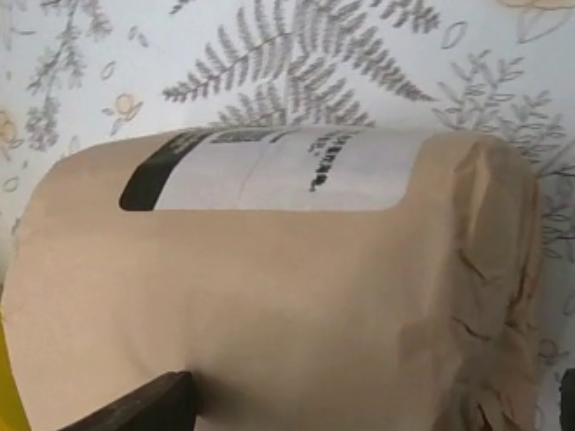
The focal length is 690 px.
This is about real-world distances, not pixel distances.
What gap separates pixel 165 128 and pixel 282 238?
14.1 cm

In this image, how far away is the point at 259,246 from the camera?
0.14 metres

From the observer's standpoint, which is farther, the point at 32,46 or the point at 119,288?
the point at 32,46

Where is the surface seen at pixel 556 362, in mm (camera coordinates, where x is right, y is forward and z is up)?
(84, 202, -45)

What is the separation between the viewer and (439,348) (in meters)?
0.12

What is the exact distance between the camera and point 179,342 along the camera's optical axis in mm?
146

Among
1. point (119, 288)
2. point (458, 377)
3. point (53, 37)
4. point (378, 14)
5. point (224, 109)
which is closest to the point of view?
point (458, 377)

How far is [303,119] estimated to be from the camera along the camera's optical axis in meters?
0.24

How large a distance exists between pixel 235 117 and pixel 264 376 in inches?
5.27

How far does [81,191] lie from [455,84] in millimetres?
114

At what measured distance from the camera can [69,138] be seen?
29.1cm

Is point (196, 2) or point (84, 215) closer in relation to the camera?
point (84, 215)

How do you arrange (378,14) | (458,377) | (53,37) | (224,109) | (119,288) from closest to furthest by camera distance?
(458,377) → (119,288) → (378,14) → (224,109) → (53,37)

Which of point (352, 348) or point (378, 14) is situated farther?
point (378, 14)

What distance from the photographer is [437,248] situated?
0.407 ft

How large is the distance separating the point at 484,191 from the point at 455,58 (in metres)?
0.10

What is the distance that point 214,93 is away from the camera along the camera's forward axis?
25.6cm

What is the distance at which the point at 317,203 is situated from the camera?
13.8cm

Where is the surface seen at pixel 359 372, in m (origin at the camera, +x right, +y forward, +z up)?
(0.013, 0.127, -0.030)

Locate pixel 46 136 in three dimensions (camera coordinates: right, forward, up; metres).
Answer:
(-0.096, 0.297, 0.031)

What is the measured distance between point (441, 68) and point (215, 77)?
0.08 m

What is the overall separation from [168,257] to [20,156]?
0.593 feet

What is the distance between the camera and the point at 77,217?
0.537 ft
